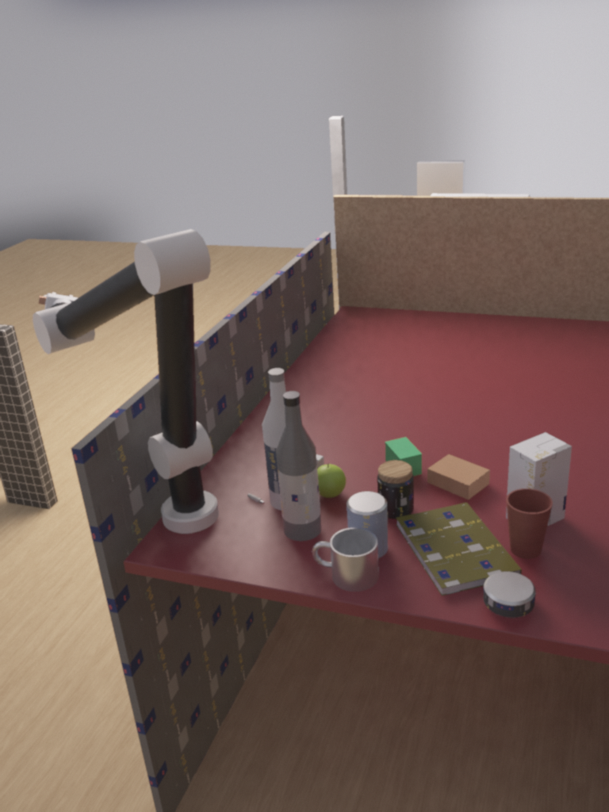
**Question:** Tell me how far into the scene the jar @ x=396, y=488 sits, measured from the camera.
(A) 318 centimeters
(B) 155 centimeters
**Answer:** (B) 155 centimeters

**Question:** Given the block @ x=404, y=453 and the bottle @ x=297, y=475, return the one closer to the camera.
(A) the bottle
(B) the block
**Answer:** (A) the bottle

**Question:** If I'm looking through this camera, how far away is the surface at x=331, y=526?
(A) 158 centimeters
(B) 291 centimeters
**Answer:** (A) 158 centimeters

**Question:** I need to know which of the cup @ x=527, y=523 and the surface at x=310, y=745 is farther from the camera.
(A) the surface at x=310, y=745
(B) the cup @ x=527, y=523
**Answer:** (A) the surface at x=310, y=745

